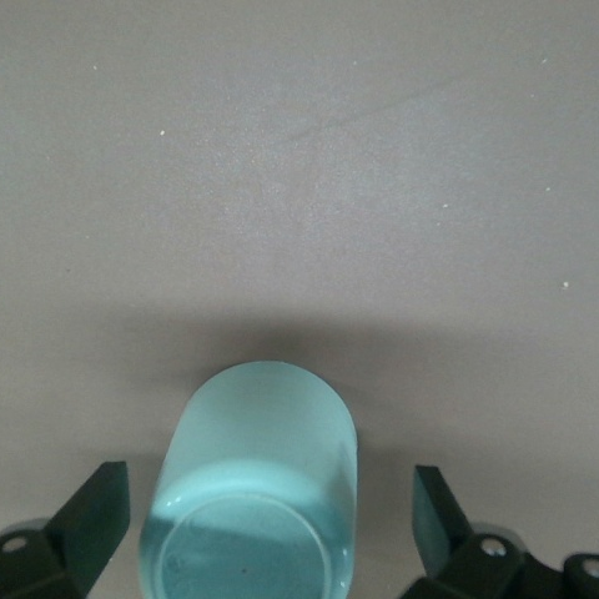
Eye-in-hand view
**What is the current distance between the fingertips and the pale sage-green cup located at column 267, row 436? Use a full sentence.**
The pale sage-green cup located at column 267, row 436 is located 3.2 cm from the end effector's fingertips.

